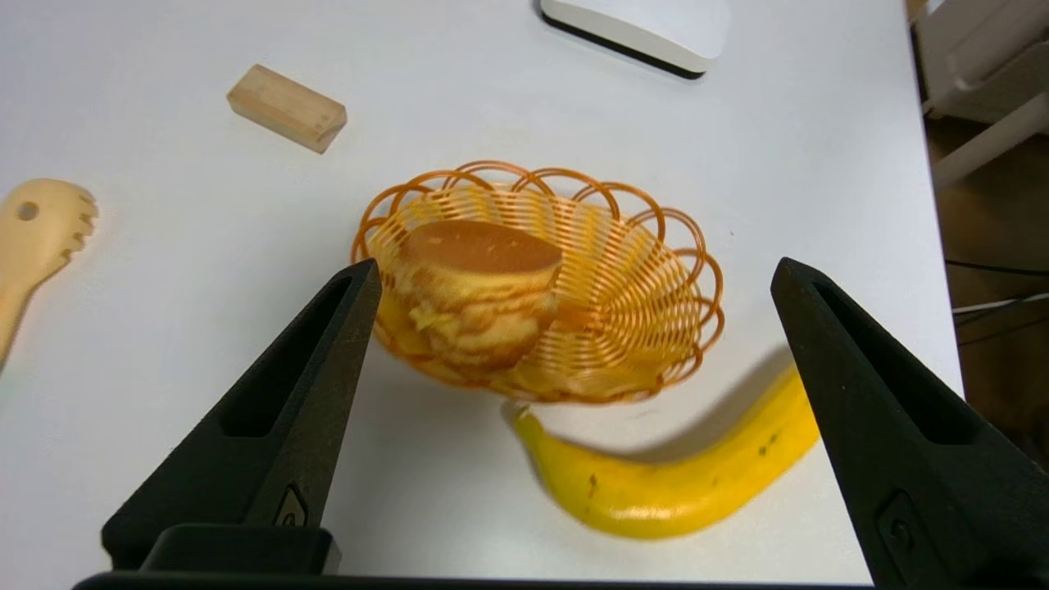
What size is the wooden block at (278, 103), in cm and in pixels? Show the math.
Real size ≈ 6.6 cm
Opposite edges: (237, 83), (337, 132)
Size in the image = √((337 - 237)² + (132 - 83)²) = 111 px
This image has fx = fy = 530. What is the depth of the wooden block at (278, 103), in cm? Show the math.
Depth = focal length · real size / size in the image = 530 · 6.6 / 111 = 31.5 cm
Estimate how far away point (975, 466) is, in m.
0.069
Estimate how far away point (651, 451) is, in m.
0.293
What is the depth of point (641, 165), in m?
0.360
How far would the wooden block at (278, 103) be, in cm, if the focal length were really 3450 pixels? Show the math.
Depth = focal length · real size / size in the image = 3450 · 6.6 / 111 = 205.1 cm
